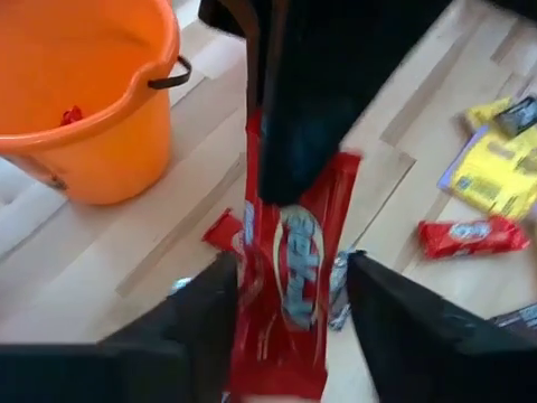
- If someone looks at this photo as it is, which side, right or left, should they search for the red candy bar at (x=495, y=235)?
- right
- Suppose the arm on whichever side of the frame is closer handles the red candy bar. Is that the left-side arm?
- no
